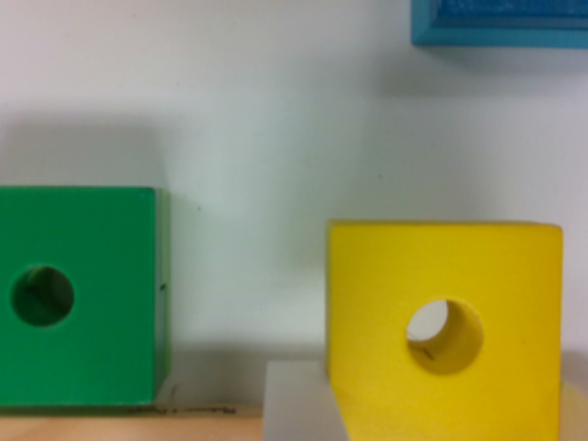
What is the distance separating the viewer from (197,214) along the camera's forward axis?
180 mm

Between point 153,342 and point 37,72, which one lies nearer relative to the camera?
point 153,342

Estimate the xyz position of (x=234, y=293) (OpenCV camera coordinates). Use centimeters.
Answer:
(-2.0, 2.4, 18.1)

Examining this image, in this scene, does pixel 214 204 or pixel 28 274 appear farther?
pixel 214 204

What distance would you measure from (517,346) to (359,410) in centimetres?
3.7

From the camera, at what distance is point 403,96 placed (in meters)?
0.183

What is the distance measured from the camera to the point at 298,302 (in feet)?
0.598

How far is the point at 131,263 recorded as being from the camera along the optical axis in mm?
151

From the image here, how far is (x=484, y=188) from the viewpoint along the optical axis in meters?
0.185

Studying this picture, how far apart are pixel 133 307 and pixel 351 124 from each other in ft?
0.288

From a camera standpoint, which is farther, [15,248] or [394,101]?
[394,101]

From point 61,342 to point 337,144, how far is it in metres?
0.100

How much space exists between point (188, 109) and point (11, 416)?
0.103 metres

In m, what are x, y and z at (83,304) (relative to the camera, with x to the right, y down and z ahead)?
(-0.056, 0.022, 0.151)

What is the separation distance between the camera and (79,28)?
0.176 m

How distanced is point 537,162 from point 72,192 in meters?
0.143

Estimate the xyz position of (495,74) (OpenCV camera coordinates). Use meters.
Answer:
(0.065, -0.047, 0.185)

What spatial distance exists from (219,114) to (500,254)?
98 millimetres

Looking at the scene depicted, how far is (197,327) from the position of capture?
0.181 m

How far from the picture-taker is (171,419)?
16.1 cm

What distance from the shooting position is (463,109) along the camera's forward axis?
18.4 centimetres
